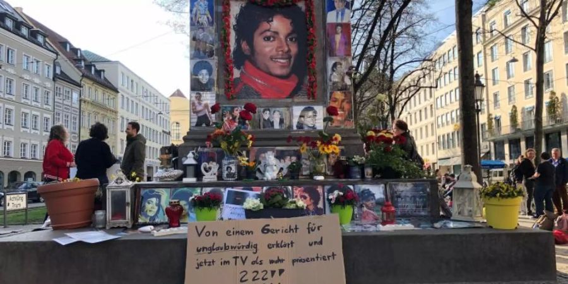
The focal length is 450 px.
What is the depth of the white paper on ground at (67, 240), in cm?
462.1
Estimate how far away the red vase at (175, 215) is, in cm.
542.2
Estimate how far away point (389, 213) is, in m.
5.508
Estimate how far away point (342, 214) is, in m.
5.547
